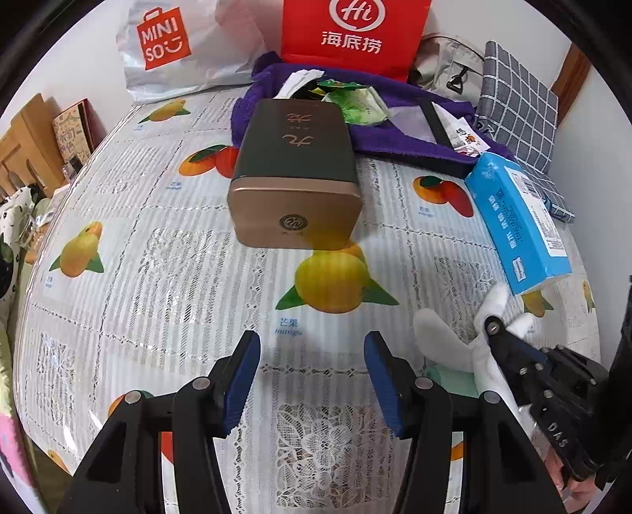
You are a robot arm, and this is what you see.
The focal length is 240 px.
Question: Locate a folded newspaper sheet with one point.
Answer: I don't see the folded newspaper sheet anywhere in the frame.

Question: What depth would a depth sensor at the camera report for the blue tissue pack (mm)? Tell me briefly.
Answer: 172 millimeters, roughly.

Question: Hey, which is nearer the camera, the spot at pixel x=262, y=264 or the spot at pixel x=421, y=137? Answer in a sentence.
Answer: I'd say the spot at pixel x=262, y=264.

